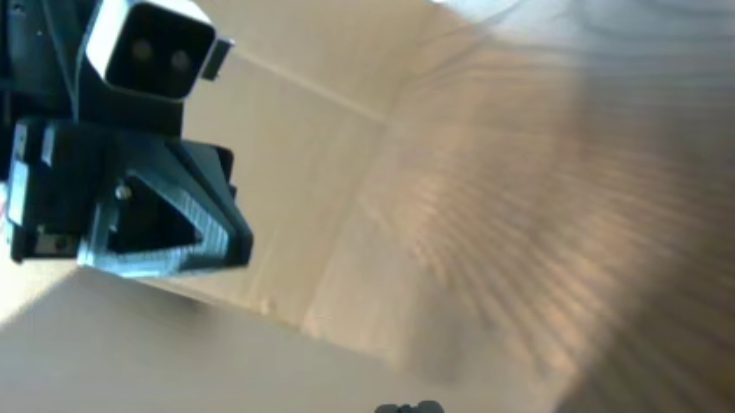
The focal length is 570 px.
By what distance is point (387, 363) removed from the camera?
53.9cm

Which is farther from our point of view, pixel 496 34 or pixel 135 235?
pixel 496 34

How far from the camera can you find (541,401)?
29.7 centimetres

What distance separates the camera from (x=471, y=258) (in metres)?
0.45

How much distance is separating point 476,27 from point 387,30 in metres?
0.29

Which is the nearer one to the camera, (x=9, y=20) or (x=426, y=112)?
(x=9, y=20)

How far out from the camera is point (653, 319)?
0.799 feet

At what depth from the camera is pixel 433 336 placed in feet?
1.52

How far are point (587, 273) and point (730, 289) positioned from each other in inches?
3.65

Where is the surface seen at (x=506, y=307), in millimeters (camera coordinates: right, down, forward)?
(93, 67, 370)

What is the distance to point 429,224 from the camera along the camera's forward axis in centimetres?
57.5

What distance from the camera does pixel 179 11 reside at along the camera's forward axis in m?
0.26

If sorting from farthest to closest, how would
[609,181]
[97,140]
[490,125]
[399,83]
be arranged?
[399,83]
[490,125]
[609,181]
[97,140]

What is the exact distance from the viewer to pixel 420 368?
18.20 inches

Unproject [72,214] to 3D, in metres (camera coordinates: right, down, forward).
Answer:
(-0.132, 0.004, 0.265)

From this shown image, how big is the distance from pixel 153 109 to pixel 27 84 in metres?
0.08

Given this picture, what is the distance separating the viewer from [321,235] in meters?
0.97

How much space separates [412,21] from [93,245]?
76.9 cm

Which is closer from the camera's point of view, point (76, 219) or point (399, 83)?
point (76, 219)

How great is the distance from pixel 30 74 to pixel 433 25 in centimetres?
68.3

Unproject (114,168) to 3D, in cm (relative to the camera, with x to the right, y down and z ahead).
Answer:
(-10.9, -1.6, 25.6)

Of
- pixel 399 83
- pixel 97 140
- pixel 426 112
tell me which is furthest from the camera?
pixel 399 83

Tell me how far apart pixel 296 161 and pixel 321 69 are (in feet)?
0.51
